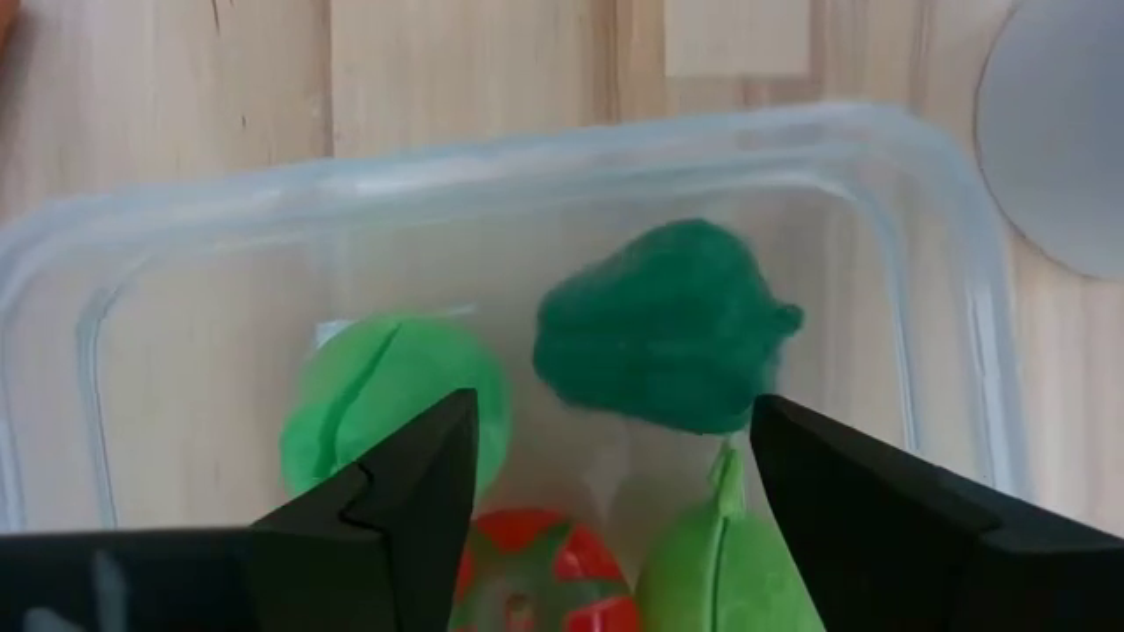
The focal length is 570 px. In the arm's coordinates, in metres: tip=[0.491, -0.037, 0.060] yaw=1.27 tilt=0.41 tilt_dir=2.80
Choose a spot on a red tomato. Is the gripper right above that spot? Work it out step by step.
Red tomato: at (540, 580)
Where the gripper would land: (605, 410)
Error right in the image ≈ -0.014 m
Error up in the image ≈ -0.032 m
Image right, in the arm's axes = (cos(yaw), sin(yaw)) = (cos(1.27), sin(1.27)) = (0.296, 0.955)
Image up, in the arm's axes = (-sin(yaw), cos(yaw)) = (-0.955, 0.296)
Move = error right × image right + error up × image up = -0.014 × (0.296, 0.955) + (-0.032) × (-0.955, 0.296) = (0.026, -0.023) m
Target = tip + move = (0.491, -0.037) + (0.026, -0.023) = (0.517, -0.060) m
Distance to move = √(0.026² + (-0.023)²) = 0.035 m
Lined up (within 0.02 m)? 0.035 ≥ 0.02, so no
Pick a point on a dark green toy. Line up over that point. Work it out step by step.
Dark green toy: at (664, 327)
Where the gripper would land: (605, 410)
Error right in the image ≈ 0.012 m
Error up in the image ≈ 0.018 m
Image right, in the arm's axes = (cos(yaw), sin(yaw)) = (cos(1.27), sin(1.27)) = (0.296, 0.955)
Image up, in the arm's axes = (-sin(yaw), cos(yaw)) = (-0.955, 0.296)
Move = error right × image right + error up × image up = 0.012 × (0.296, 0.955) + 0.018 × (-0.955, 0.296) = (-0.014, 0.017) m
Target = tip + move = (0.491, -0.037) + (-0.014, 0.017) = (0.477, -0.020) m
Distance to move = √((-0.014)² + 0.017²) = 0.022 m
Lined up before the move (within 0.02 m)? 0.022 ≥ 0.02, so no
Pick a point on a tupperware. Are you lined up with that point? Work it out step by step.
Tupperware: at (178, 283)
Where the gripper would land: (605, 410)
Error right in the image ≈ -0.114 m
Error up in the image ≈ 0.031 m
Image right, in the arm's axes = (cos(yaw), sin(yaw)) = (cos(1.27), sin(1.27)) = (0.296, 0.955)
Image up, in the arm's axes = (-sin(yaw), cos(yaw)) = (-0.955, 0.296)
Move = error right × image right + error up × image up = -0.114 × (0.296, 0.955) + 0.031 × (-0.955, 0.296) = (-0.063, -0.100) m
Target = tip + move = (0.491, -0.037) + (-0.063, -0.100) = (0.428, -0.137) m
Distance to move = √((-0.063)² + (-0.100)²) = 0.118 m
Lined up (within 0.02 m)? 0.118 ≥ 0.02, so no
